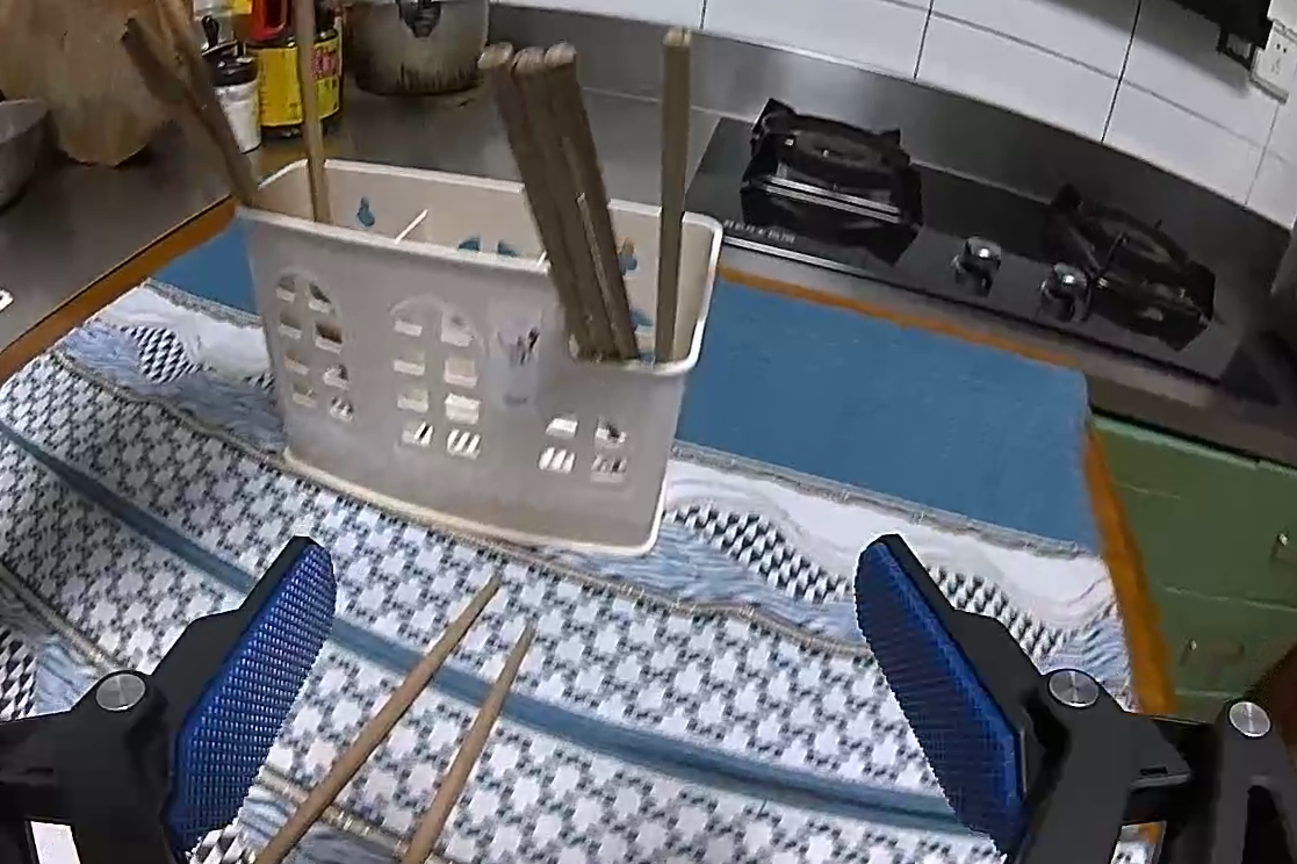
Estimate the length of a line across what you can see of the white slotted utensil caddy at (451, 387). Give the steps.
True size: about 15.8 cm
Endpoints: (428, 518), (488, 179)
Size in the image = sqrt((488 - 428)^2 + (518 - 179)^2) = 344 px
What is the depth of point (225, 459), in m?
0.339
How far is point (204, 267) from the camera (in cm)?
49.2
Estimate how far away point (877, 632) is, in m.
0.101
